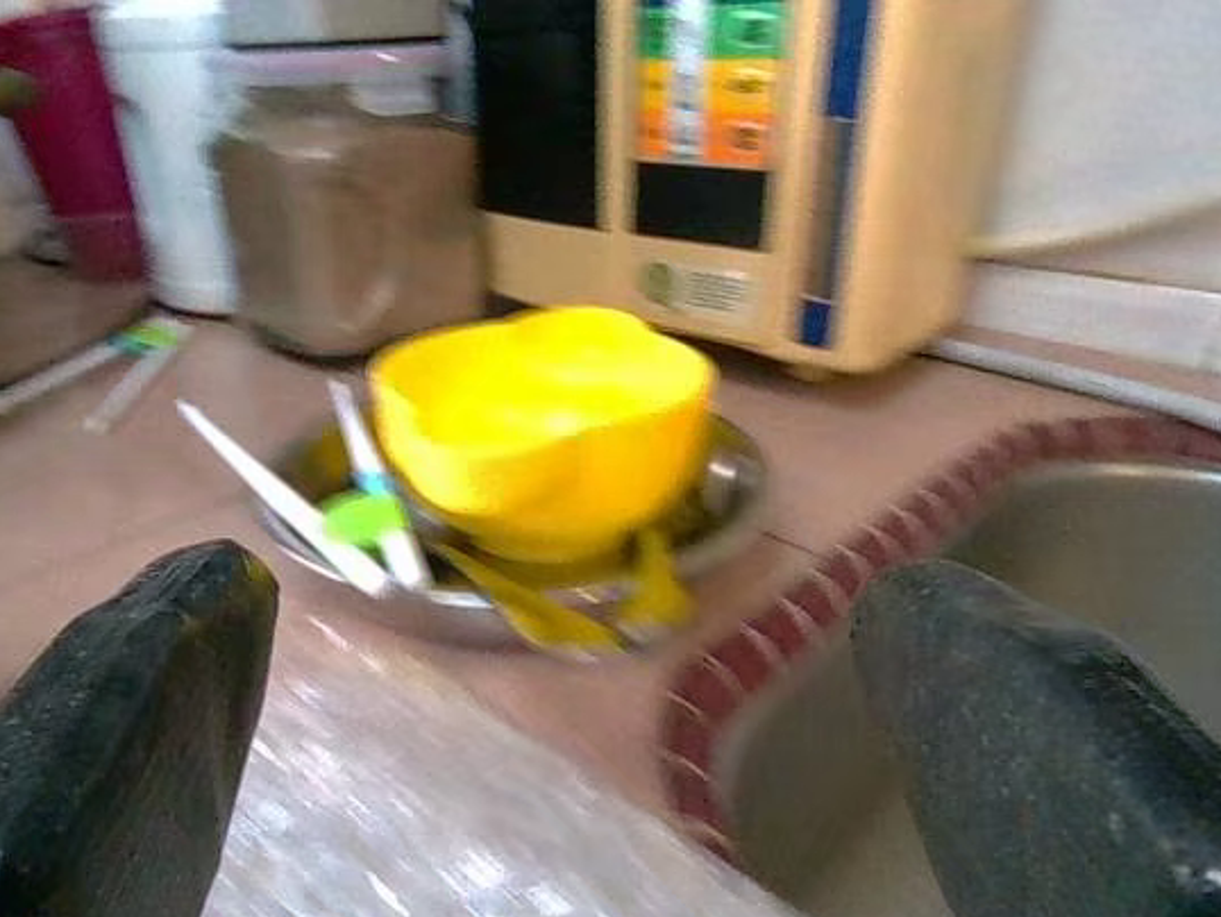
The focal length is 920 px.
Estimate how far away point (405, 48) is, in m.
0.419
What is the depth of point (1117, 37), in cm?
39.6
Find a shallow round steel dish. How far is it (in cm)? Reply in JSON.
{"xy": [709, 527], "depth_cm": 26.2}
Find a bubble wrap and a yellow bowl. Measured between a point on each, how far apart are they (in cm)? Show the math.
Bubble wrap: at (441, 913), depth ≈ 13.9 cm
Yellow bowl: at (573, 466), depth ≈ 24.5 cm
Offset across the image ≈ 8.1 cm
Depth offset = 24.5 - 13.9 = 10.6 cm
Total distance = √(offset across the image² + depth offset²) = √(8.1² + 10.6²) = 13.3 cm
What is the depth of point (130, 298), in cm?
57.9
